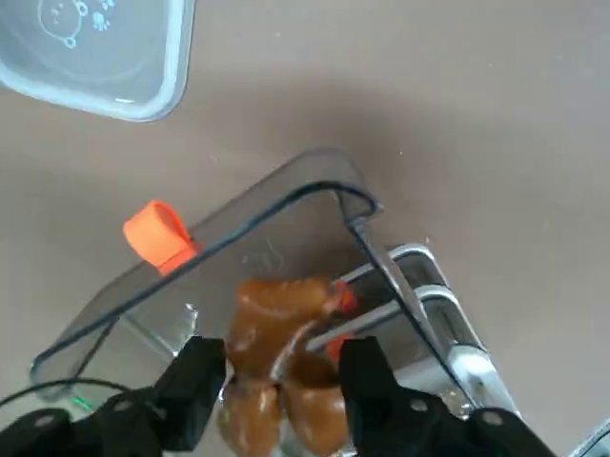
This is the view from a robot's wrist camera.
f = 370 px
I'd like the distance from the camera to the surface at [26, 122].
0.219 m

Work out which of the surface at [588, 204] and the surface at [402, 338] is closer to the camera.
the surface at [402, 338]

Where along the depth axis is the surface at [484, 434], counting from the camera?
0.084 m

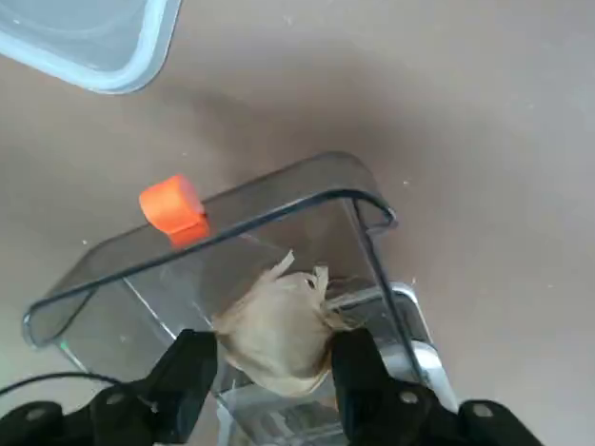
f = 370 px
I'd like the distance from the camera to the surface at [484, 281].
0.229 m

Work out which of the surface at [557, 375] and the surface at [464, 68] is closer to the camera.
the surface at [464, 68]

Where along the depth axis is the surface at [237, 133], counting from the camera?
0.186 m

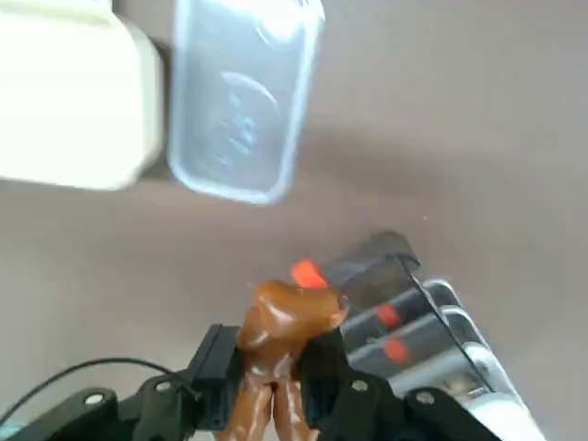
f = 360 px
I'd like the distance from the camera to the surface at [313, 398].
0.110 m

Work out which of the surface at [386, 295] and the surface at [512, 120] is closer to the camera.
the surface at [512, 120]

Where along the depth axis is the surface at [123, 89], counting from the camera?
0.275 m

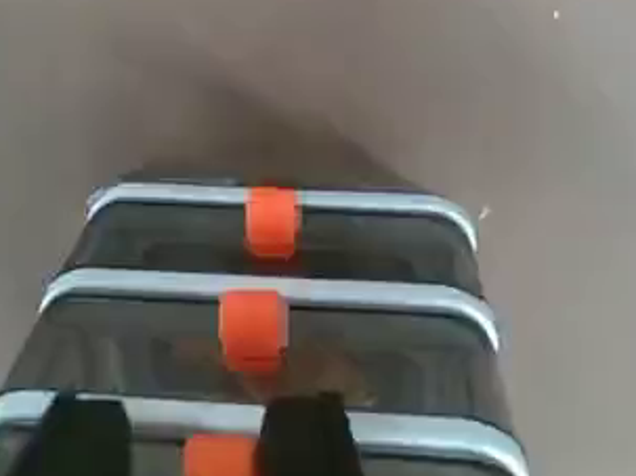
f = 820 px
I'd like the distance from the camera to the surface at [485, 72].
0.245 m

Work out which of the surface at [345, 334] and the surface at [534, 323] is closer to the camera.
the surface at [345, 334]

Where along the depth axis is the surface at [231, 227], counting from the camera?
0.255 m

